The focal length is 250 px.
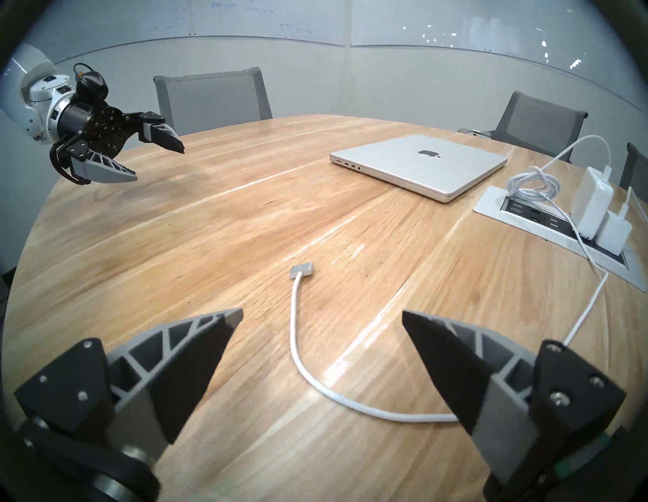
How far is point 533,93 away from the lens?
5.185 feet

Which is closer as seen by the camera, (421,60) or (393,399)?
(393,399)

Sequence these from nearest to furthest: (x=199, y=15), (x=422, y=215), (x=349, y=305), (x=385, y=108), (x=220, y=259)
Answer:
(x=349, y=305) → (x=220, y=259) → (x=422, y=215) → (x=199, y=15) → (x=385, y=108)

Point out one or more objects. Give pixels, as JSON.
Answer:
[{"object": "cable", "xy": [294, 347]}]

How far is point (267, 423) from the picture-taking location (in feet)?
0.37

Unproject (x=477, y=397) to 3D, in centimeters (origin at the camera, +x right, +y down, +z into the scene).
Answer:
(4.4, 4.3, 6.0)

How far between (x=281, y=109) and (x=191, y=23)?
103.0 cm

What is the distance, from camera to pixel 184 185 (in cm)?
35.8

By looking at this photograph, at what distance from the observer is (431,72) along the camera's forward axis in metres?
2.05

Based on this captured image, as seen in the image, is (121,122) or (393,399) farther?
(121,122)

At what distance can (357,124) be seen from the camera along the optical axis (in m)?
0.78

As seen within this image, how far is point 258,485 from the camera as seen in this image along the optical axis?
0.290 ft

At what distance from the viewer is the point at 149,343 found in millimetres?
70

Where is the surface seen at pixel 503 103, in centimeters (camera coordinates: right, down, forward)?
(154.5, -120.5, 177.6)

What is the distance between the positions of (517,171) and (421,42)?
7.783 ft

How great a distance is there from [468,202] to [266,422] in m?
0.33

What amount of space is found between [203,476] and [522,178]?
1.361ft

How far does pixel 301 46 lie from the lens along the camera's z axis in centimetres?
206.6
